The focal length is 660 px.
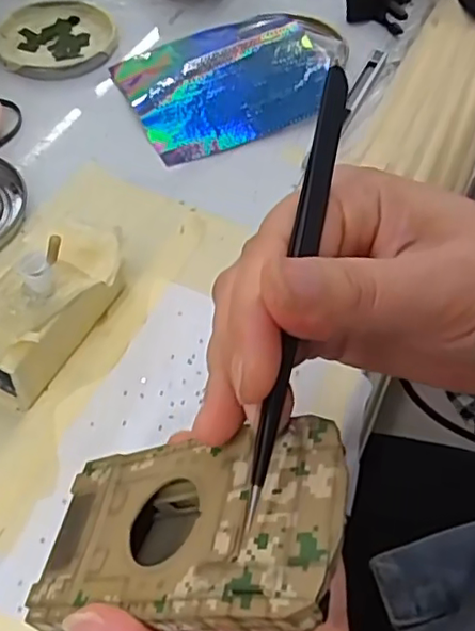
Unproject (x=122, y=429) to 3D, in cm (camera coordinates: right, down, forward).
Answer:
(-4.9, 4.8, 28.0)

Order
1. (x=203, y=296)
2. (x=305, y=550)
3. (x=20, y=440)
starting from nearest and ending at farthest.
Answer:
(x=305, y=550)
(x=20, y=440)
(x=203, y=296)

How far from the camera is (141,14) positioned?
0.470 meters

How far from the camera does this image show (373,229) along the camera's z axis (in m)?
0.189

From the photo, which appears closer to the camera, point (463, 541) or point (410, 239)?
point (410, 239)

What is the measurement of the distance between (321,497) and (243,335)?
41 mm

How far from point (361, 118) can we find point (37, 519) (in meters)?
0.292

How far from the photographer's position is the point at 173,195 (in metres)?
0.361

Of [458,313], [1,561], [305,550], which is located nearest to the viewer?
[305,550]

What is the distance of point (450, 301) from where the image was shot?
0.174 metres

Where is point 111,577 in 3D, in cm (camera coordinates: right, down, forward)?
(-3.3, 6.9, 17.8)

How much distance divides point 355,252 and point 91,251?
143 millimetres

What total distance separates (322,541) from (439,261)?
7.9 cm

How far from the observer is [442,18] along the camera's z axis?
0.466 m

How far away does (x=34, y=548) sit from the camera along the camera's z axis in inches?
9.86

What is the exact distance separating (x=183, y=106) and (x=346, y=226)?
0.797 ft

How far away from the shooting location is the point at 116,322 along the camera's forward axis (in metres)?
0.309

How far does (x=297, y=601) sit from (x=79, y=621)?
0.055m

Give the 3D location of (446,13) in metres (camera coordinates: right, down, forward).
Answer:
(0.152, -0.221, 0.473)

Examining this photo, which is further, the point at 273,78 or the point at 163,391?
the point at 273,78

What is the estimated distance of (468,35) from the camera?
45.3cm

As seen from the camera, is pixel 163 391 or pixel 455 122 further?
pixel 455 122

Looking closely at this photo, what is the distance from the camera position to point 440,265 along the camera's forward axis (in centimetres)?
17.6
